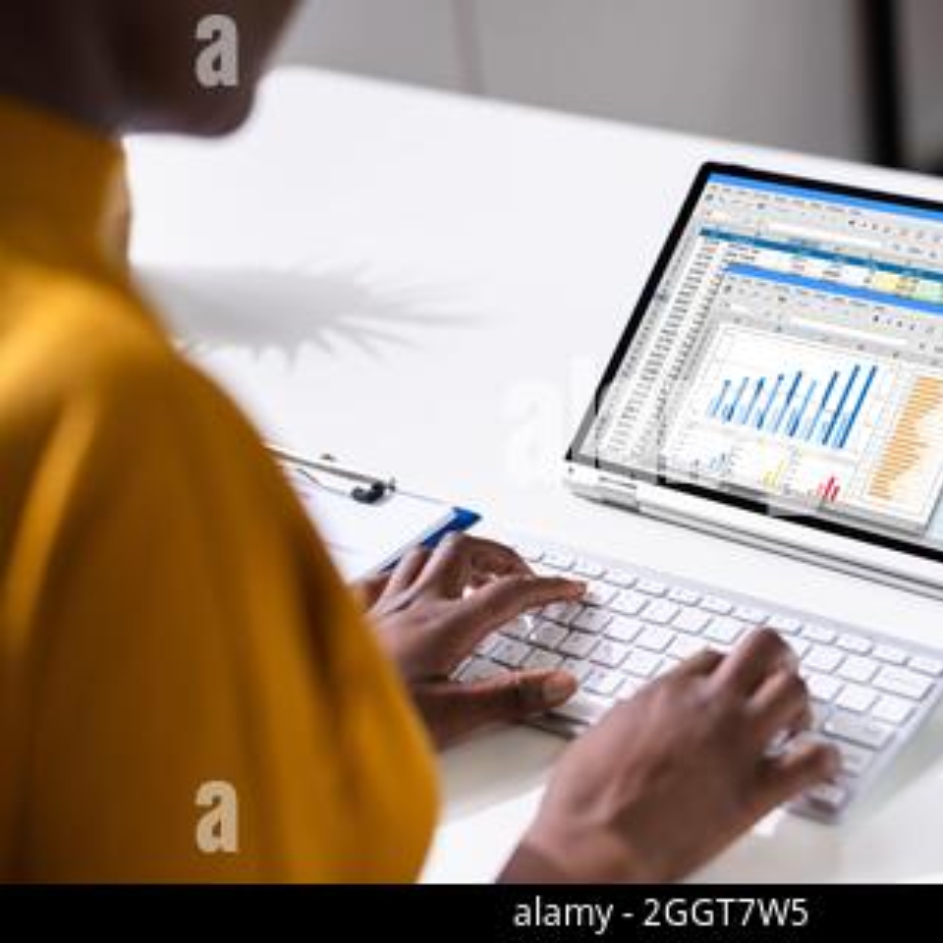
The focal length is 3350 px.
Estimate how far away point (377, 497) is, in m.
1.983
